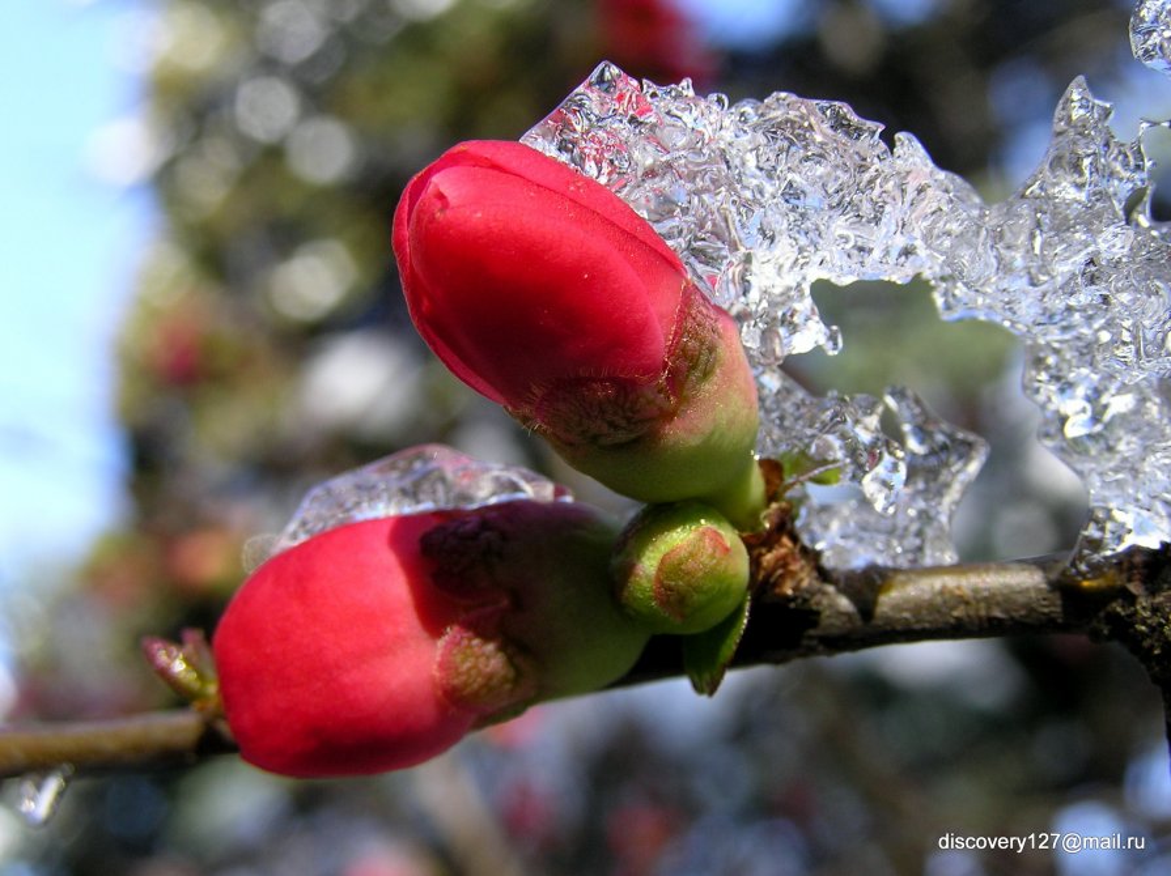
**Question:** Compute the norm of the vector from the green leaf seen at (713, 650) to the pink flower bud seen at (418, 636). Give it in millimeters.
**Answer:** 11 millimeters.

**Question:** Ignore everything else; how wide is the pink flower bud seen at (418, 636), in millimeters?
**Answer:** 9 millimeters.

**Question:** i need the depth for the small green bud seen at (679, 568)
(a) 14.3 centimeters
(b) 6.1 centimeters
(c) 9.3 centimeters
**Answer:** (b) 6.1 centimeters

